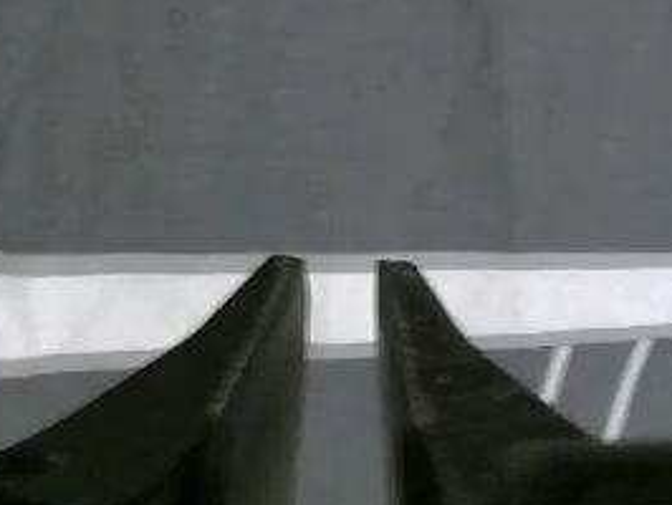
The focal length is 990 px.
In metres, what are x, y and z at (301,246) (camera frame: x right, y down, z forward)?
(-0.011, -0.003, 0.340)

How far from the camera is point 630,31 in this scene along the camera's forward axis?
399mm

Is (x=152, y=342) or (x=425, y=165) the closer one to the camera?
(x=152, y=342)

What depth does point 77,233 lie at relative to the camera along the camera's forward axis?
0.303 metres

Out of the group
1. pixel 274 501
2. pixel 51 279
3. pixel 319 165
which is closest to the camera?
pixel 274 501

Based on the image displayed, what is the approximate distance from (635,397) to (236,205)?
209 mm

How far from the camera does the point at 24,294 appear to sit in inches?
11.72

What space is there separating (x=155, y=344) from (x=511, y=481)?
0.294 m

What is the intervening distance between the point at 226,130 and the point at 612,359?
20.2cm

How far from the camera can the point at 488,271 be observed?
381 millimetres

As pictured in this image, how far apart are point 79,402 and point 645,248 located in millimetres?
243

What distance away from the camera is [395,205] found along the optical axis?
14.02 inches

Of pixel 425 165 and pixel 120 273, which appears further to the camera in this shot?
pixel 425 165

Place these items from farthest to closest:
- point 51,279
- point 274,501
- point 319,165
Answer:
point 319,165 → point 51,279 → point 274,501

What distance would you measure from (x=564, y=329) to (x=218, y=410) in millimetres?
333

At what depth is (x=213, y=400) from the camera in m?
0.091

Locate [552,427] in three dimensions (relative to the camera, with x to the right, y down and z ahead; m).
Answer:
(0.018, 0.015, 0.084)

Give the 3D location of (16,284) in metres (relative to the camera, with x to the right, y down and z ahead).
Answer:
(-0.094, 0.009, 0.297)

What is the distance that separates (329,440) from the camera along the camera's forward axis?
1.174ft

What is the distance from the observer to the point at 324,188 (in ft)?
1.118

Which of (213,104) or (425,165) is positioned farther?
(425,165)

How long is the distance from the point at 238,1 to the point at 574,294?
185mm

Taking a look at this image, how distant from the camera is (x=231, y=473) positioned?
0.260ft
